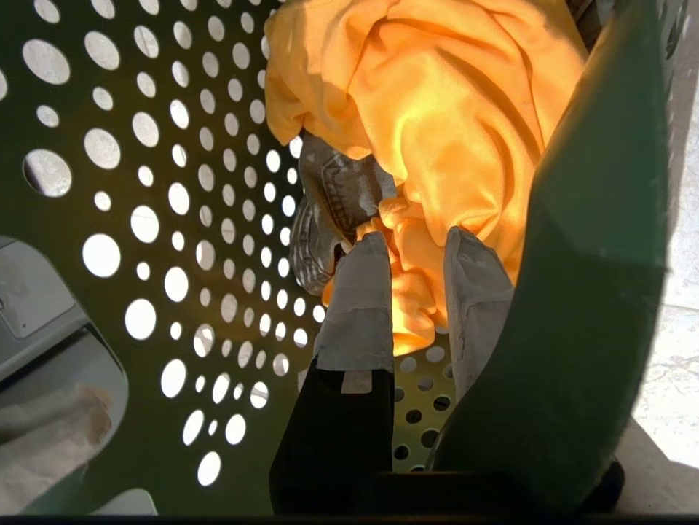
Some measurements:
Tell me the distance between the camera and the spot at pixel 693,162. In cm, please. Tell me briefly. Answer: 35 cm from the camera.
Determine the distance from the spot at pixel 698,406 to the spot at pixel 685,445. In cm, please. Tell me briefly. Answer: My estimate is 6 cm.
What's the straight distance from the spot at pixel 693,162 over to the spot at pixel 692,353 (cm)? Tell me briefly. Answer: Around 18 cm, point to point.
